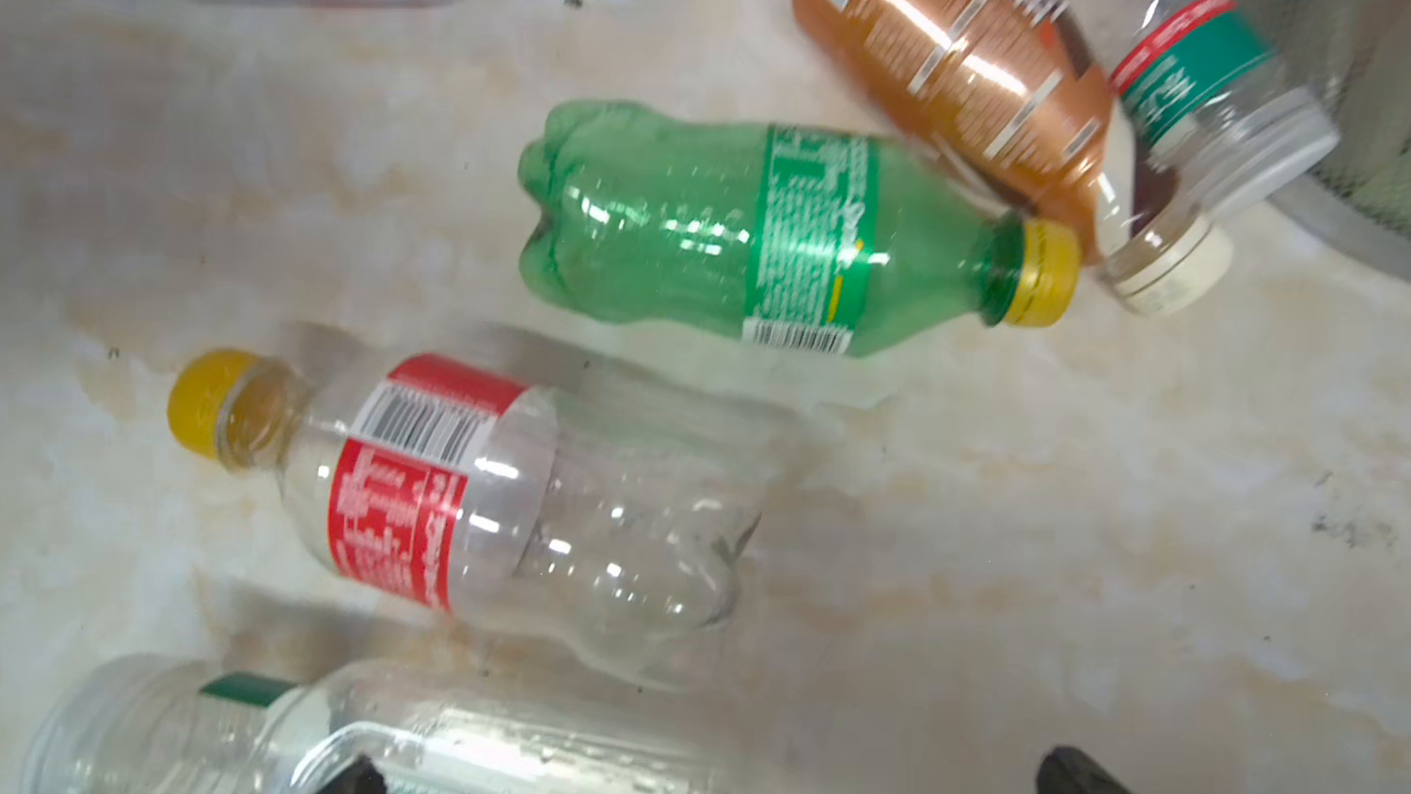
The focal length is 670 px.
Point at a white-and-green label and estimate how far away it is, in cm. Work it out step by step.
Position in the image: (814, 247)
Opposite edges: (757, 232), (875, 249)
Span in pixels = √((875 - 757)² + (249 - 232)²) = 119 px
Actual span ≈ 3.2 cm
Depth = focal length × actual span / span in pixels = 670 × 3.2 / 119 = 18.0 cm
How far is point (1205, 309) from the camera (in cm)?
23.4
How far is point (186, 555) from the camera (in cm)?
21.0
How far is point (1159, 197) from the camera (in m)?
0.21
